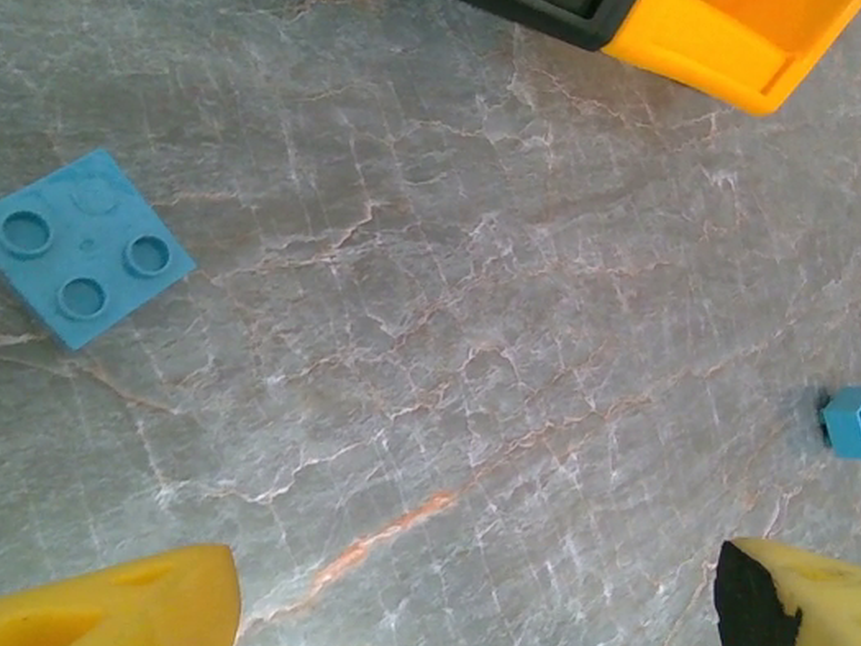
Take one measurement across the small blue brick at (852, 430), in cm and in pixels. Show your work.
Physical span ≈ 4.3 cm
Edge pixels: (852, 386), (852, 459)
Span in the image = 459 - 386 = 73 px
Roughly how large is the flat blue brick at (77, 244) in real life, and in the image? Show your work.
Physical span ≈ 3.2 cm
Edge pixels: (17, 293), (140, 195)
Span in the image = sqrt((140 - 17)^2 + (293 - 195)^2) = 157 px
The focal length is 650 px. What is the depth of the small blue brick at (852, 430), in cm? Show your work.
Distance = focal length * physical span / span in the image = 650 * 4.3 / 73 = 38.3 cm
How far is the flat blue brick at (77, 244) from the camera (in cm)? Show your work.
Distance = focal length * physical span / span in the image = 650 * 3.2 / 157 = 13.2 cm
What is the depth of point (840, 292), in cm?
40.7
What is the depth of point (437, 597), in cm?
20.6
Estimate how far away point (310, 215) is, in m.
0.188
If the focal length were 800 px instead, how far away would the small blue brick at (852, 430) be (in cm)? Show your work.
Distance = focal length * physical span / span in the image = 800 * 4.3 / 73 = 47.1 cm
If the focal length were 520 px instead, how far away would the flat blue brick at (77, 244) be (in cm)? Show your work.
Distance = focal length * physical span / span in the image = 520 * 3.2 / 157 = 10.6 cm
